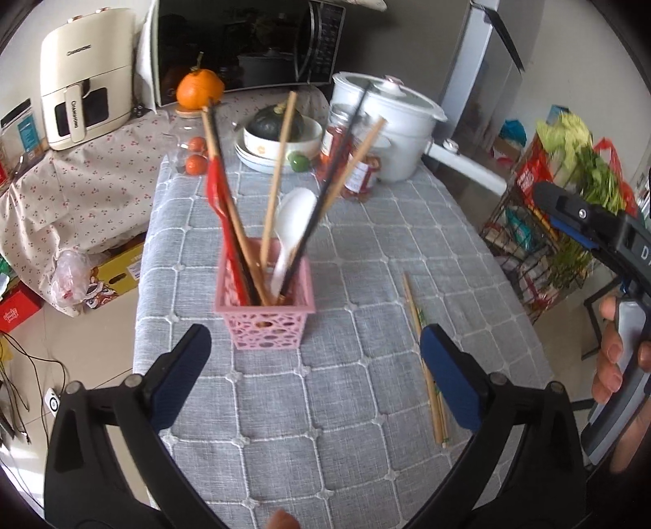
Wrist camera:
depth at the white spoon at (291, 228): 210 mm
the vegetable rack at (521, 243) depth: 431 mm
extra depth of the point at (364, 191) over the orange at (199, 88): 119 mm
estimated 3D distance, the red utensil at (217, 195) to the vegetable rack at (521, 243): 605 mm
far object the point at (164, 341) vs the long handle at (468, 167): The long handle at (468, 167)
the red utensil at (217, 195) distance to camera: 178 mm
